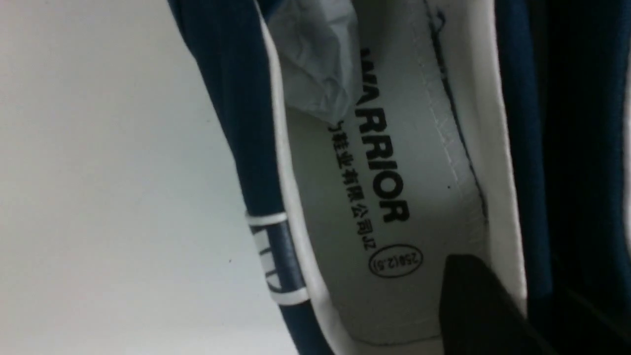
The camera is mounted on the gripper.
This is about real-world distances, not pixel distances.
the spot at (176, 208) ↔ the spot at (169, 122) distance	3.1 cm
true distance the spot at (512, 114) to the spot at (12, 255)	18.2 cm
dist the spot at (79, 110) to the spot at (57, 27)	2.8 cm
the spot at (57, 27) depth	14.9 cm
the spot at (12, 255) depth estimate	17.2 cm
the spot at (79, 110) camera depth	15.6 cm
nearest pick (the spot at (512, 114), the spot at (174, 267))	the spot at (512, 114)
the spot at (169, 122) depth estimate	15.5 cm
